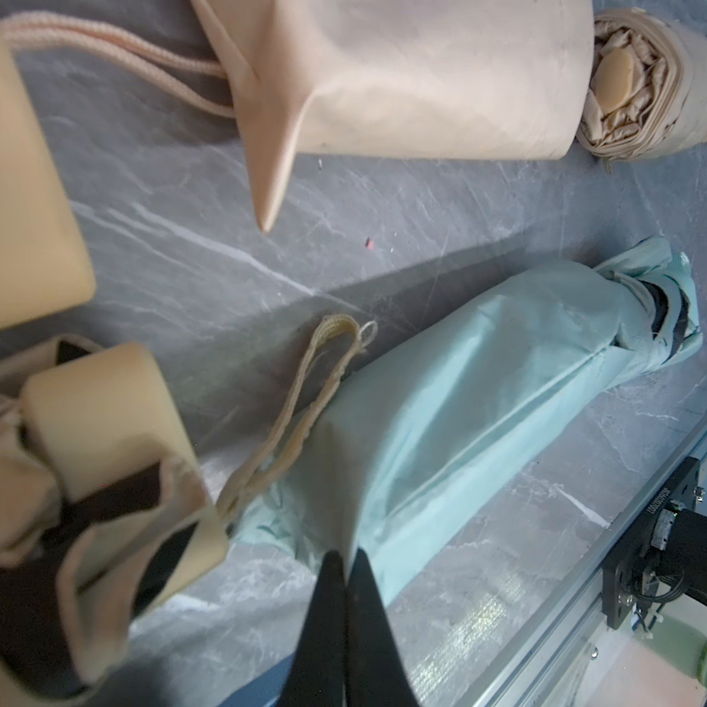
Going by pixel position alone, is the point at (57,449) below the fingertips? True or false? False.
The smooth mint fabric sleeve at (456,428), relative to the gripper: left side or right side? I'd say right.
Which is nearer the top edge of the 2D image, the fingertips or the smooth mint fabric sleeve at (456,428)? The smooth mint fabric sleeve at (456,428) is closer to the top edge than the fingertips.
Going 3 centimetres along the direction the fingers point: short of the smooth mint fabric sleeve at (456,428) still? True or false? True.
